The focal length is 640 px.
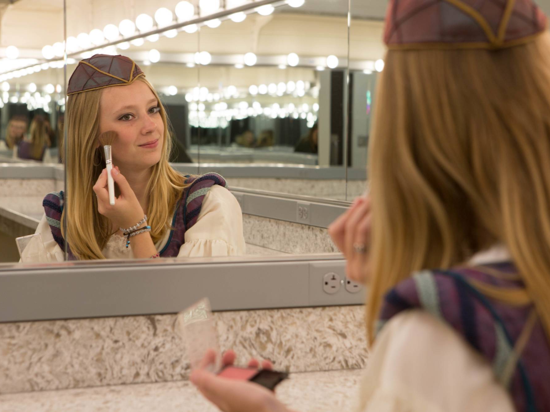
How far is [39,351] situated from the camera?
1259mm

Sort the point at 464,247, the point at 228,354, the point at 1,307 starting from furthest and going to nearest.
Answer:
the point at 1,307, the point at 228,354, the point at 464,247

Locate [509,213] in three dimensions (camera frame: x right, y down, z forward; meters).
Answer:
(0.21, 0.01, 0.57)

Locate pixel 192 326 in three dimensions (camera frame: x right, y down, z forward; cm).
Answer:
(-11, 17, 88)

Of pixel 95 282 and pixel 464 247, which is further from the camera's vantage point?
pixel 95 282

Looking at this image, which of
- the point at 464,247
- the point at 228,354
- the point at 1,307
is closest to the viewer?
the point at 464,247

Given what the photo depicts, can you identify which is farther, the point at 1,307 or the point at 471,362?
the point at 1,307

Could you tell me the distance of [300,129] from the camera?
2196 mm

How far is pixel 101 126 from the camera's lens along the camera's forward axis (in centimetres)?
134

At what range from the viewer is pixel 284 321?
4.52 feet

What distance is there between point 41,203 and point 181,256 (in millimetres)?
321

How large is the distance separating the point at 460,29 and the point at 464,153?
0.40 feet

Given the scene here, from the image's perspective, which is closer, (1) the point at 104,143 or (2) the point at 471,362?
(2) the point at 471,362

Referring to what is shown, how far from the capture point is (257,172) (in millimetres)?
1765

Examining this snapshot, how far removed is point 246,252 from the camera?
1454 millimetres

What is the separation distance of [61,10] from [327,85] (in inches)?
44.9

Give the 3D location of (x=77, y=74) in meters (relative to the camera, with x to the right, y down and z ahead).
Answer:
(-0.41, -0.27, 1.33)

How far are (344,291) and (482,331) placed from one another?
0.92 m

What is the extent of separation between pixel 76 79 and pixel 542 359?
110 cm

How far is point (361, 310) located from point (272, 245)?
0.26 metres

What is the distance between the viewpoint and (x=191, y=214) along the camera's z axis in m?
1.45

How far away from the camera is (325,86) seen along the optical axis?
2284 mm

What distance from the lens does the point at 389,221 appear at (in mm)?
627
